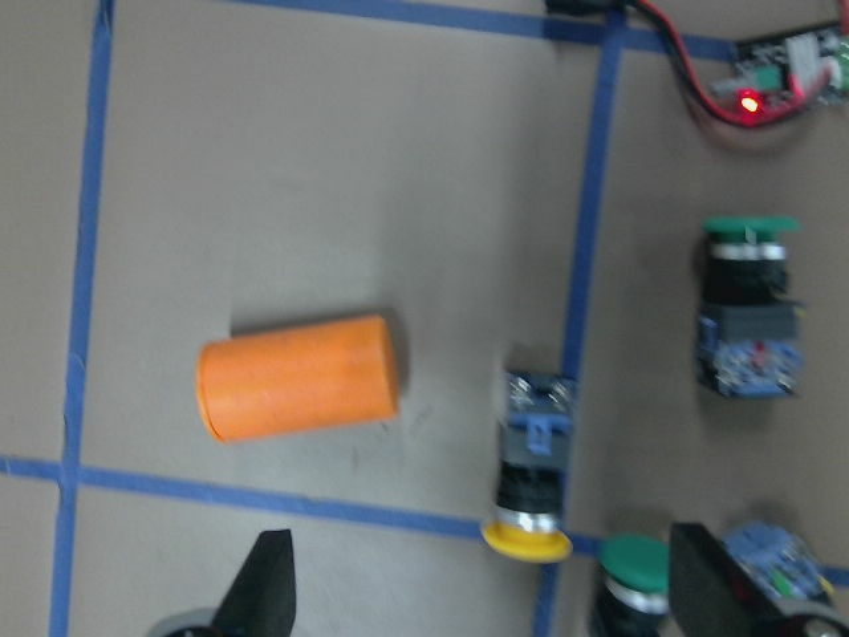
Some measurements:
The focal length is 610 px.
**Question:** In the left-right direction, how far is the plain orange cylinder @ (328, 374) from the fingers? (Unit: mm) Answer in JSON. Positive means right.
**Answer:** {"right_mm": -55}

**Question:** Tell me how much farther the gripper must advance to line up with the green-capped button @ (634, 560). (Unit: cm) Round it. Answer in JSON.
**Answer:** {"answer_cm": 11}

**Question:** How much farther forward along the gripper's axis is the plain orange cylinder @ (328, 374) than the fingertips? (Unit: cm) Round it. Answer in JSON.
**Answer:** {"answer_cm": 10}

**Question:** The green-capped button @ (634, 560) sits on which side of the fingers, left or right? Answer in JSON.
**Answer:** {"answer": "right"}

